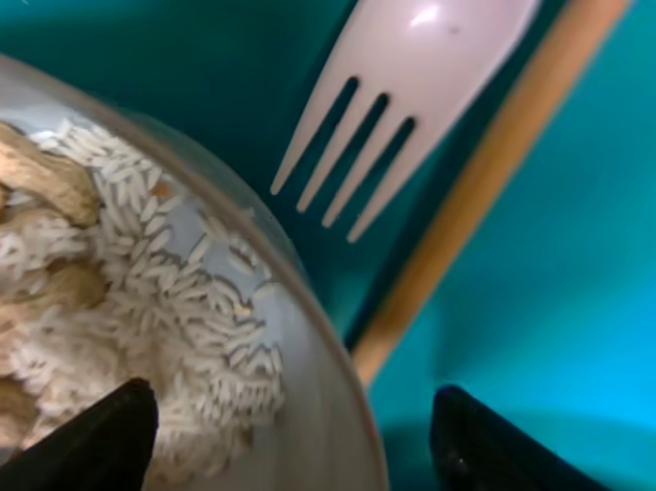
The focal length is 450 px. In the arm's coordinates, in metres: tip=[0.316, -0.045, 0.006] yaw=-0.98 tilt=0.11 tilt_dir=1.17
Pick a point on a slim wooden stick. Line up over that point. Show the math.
Slim wooden stick: at (582, 29)
Going straight down, the gripper lands at: (291, 394)
Offset right in the image ≈ 0.045 m
Offset up in the image ≈ 0.072 m
Image right, in the arm's axes = (cos(yaw), sin(yaw)) = (cos(-0.98), sin(-0.98)) = (0.557, -0.830)
Image up, in the arm's axes = (-sin(yaw), cos(yaw)) = (0.830, 0.557)
Move = offset right × image right + offset up × image up = 0.045 × (0.557, -0.830) + 0.072 × (0.830, 0.557) = (0.085, 0.003) m
Target = tip + move = (0.316, -0.045) + (0.085, 0.003) = (0.401, -0.042) m
Length of the move = √(0.085² + 0.003²) = 0.085 m
Lined up to begin with (within 0.02 m)? 0.085 ≥ 0.02, so no
